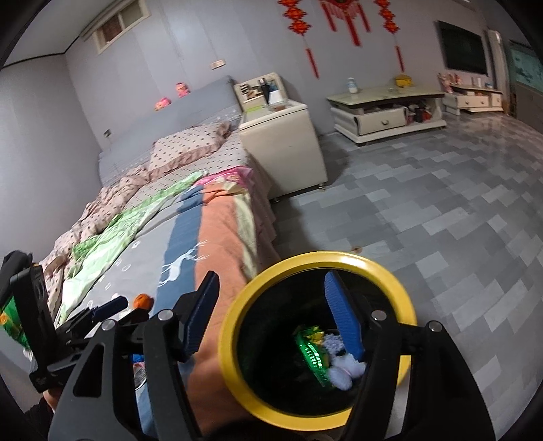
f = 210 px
Q: Quick one: depth of the spot at (313, 77)?
A: 190.9 cm.
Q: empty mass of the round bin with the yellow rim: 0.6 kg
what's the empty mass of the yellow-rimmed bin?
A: 0.6 kg
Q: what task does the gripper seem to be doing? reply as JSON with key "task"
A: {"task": "putting items from the bed into the round bin, or taking them out"}
Q: Let me know the depth of the green wrapper at (311, 356).
A: 35.6 cm.
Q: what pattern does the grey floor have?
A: staggered rectangular plank or tile pattern in mixed greys
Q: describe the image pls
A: A wide-angle view, tilted in frame, of a bedroom with black gripper parts in the foreground, a round yellow-rimmed bin with a few items in it, a bed with colourful striped and patterned bedding, and white furniture along the wall.
Q: How far is the green wrapper at (311, 356) to the spot at (105, 283)?
A: 74.8 cm.
Q: which one closer to camera, the spot at (105, 283) or the spot at (258, 133)?
A: The spot at (105, 283).
